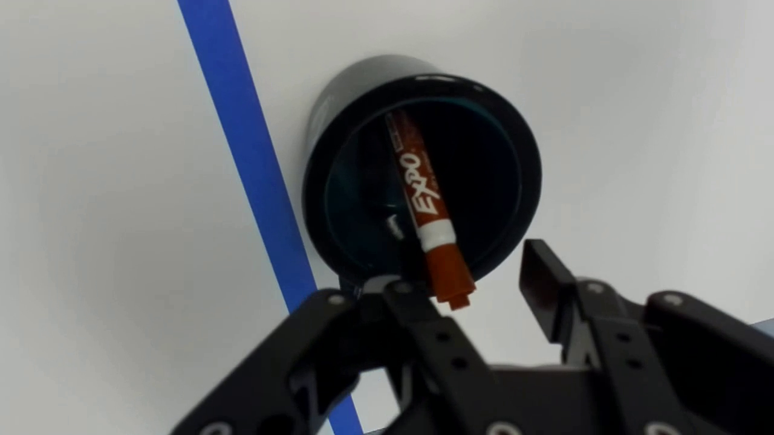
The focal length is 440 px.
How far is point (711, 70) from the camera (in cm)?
28.6
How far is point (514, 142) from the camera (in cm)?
18.6
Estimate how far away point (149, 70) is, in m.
0.230
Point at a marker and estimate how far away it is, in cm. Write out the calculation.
Location: (420, 181)
Edge pixels: (411, 215), (444, 203)
Apparent span = sqrt((444 - 411)^2 + (215 - 203)^2) = 35 px
Physical span ≈ 1.6 cm
Distance from the camera = focal length * physical span / apparent span = 440 * 1.6 / 35 = 20.1 cm
